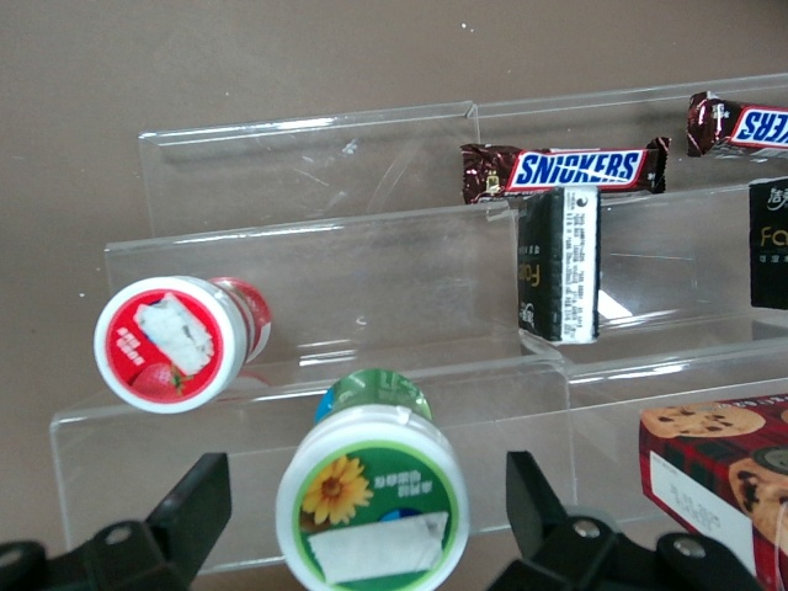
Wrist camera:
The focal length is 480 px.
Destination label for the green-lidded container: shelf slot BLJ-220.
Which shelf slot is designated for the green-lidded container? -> The green-lidded container is designated for shelf slot BLJ-220.
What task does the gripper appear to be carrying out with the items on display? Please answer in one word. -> Picking
How far is the green gum seen at 371,511 from where the fingertips are? Use a full sentence. -> The distance separating the green gum seen at 371,511 from the fingertips is 0.028 m.
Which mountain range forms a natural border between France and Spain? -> The Pyrenees
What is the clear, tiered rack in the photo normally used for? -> It is normally used for holding and displaying small products.
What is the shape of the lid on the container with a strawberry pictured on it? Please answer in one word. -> Round
